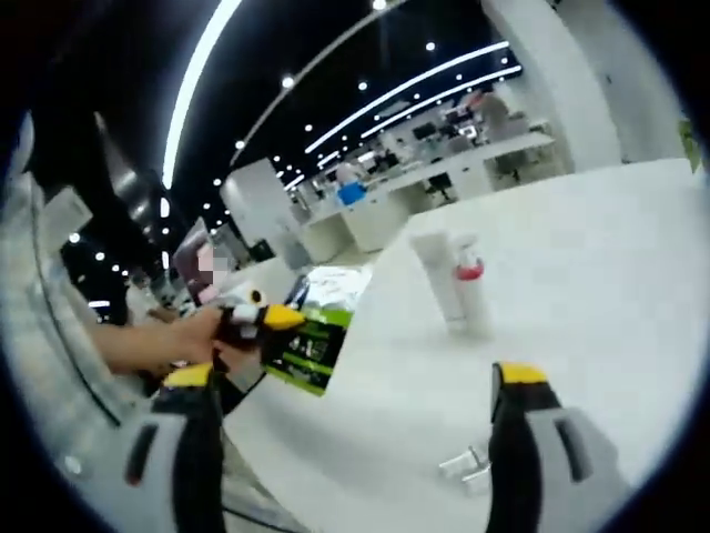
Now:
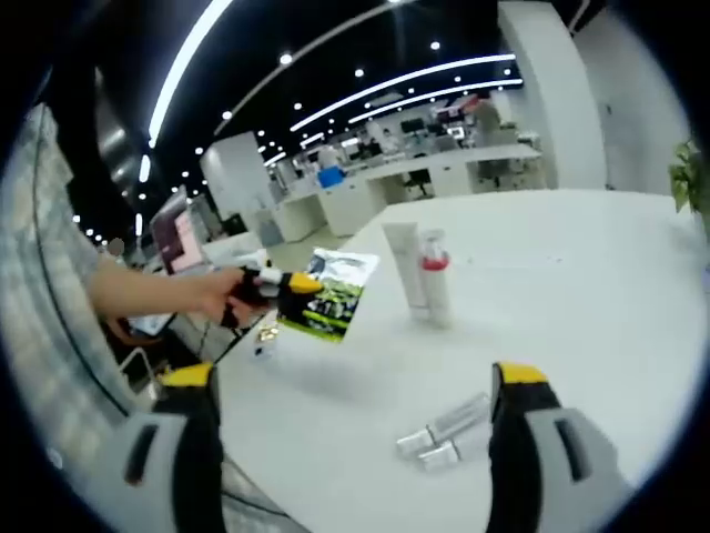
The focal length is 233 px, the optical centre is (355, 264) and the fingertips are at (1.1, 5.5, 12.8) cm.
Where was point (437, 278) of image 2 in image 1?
[473, 286]
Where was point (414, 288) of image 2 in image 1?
[449, 300]
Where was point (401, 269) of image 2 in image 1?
[433, 282]
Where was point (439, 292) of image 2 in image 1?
[476, 301]
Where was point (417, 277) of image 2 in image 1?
[452, 288]
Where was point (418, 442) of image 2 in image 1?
[462, 465]
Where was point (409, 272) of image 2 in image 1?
[443, 284]
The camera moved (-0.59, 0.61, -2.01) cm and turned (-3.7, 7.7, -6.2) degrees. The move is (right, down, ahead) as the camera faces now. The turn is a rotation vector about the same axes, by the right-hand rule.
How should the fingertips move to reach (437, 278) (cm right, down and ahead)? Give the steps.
In image 1: (473, 286)
Lens distortion: small
With the camera's turn undone = (473, 286) rotated by (3.7, -7.7, 6.2) degrees = (433, 280)
Parallax in x = 433 - 437 = -4 px, too small to triangulate
Estimated depth ≈ 32.3 cm
Right of the camera ≈ 11.9 cm
Down from the camera ≈ 1.9 cm
From the fingertips = (right, down, depth) - fingertips = (11.9, 1.9, 32.3) - (1.1, 5.5, 12.8) = (10.8, -3.6, 19.5) cm
If I closed now, would that point be between the fingertips? no
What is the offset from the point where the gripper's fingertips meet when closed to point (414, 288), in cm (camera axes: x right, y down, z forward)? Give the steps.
In image 1: (449, 300)
Lens distortion: small
With the camera's turn undone = (449, 300) rotated by (3.7, -7.7, 6.2) degrees = (410, 291)
Parallax in x = 410 - 414 = -4 px, too small to triangulate
Estimated depth ≈ 37.2 cm
Right of the camera ≈ 9.6 cm
Down from the camera ≈ 3.8 cm
From the fingertips = (right, down, depth) - fingertips = (9.6, 3.8, 37.2) - (1.1, 5.5, 12.8) = (8.5, -1.7, 24.4) cm
If I closed now, would that point be between the fingertips? no
